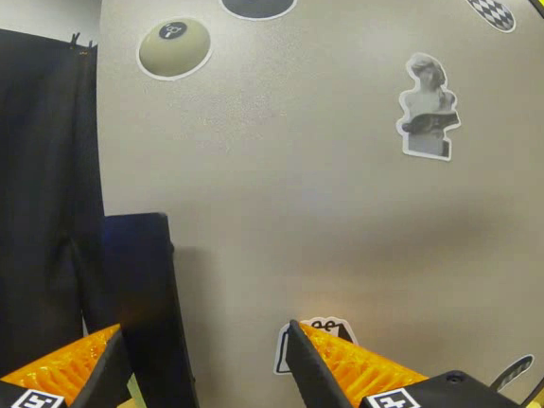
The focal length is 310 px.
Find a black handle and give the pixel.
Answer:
[147, 307]

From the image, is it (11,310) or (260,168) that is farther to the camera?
(11,310)

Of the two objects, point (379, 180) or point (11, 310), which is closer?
point (379, 180)

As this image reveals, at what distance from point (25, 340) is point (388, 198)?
0.867 m

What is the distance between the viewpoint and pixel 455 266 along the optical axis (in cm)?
14.9

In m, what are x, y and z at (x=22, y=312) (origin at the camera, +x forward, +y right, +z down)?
(0.550, -0.617, 0.326)

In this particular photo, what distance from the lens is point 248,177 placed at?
0.153m

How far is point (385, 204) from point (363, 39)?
106 mm

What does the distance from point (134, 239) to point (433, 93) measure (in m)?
0.178

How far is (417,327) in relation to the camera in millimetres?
150

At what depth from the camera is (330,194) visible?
0.152 m

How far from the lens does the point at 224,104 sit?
15.3cm

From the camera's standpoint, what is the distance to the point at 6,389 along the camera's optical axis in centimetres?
5.1

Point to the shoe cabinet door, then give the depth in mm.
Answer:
(343, 212), 152 mm

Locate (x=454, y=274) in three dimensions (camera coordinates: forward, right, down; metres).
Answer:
(0.149, 0.105, 0.044)

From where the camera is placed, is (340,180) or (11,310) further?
(11,310)

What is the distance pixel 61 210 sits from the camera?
72.3cm

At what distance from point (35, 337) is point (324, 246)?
2.723 ft

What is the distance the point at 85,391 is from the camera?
0.072 metres
